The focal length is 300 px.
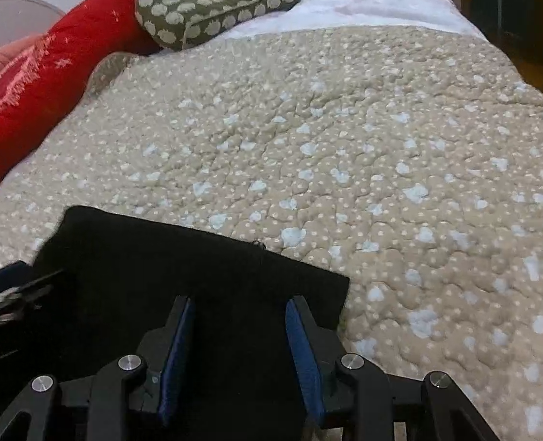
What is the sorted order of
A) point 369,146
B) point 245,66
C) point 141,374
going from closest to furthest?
point 141,374
point 369,146
point 245,66

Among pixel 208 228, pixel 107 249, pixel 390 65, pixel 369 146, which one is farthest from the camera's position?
pixel 390 65

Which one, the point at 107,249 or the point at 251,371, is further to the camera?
the point at 107,249

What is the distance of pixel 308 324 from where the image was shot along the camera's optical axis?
99mm

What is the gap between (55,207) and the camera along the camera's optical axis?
285 mm

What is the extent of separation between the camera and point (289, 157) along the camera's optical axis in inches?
9.87

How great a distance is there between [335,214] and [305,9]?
66.2 cm

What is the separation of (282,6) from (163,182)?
647 millimetres

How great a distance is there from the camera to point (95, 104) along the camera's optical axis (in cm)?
47.9

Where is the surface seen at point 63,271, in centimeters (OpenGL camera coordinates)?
(-12.4, -3.0, -14.6)

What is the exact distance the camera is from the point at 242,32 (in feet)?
1.796

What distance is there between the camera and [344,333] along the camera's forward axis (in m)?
0.152

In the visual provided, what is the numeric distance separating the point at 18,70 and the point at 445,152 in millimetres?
815

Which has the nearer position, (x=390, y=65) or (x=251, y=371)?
(x=251, y=371)

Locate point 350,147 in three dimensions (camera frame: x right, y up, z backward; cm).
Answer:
(6.8, 6.2, -24.4)

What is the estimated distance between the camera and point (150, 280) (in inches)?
5.71

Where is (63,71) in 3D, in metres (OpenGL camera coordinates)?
(-0.412, 0.314, -0.445)

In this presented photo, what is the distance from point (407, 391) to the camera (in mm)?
69

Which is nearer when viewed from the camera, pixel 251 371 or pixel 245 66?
pixel 251 371

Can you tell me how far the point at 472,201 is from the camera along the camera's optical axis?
7.14 inches

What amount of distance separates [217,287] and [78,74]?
0.592m

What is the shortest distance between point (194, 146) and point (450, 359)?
0.278 metres

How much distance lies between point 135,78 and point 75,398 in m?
0.574
